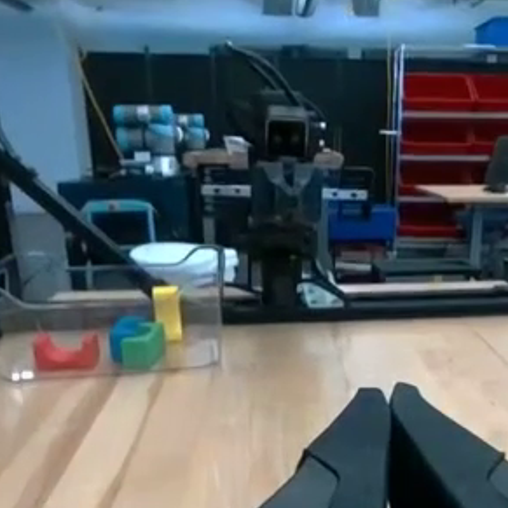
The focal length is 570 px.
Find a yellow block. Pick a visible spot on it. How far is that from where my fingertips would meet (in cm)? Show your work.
Where the fingertips would meet: pixel (390, 407), depth: about 10.9 cm
Yellow block: pixel (164, 294), depth: about 59.7 cm
Ahead = object depth - fingertip depth = 59.7 - 10.9 = 48.8 cm
Right of the fingertips: about -18.9 cm
Down from the fingertips: about -3.6 cm
Total distance = sqrt(ahead^2 + right^2 + down^2) = sqrt(48.8^2 + (-18.9)^2 + (-3.6)^2) = 52.5 cm
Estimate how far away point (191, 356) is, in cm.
62.1
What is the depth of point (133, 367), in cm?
60.4
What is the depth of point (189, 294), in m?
0.60
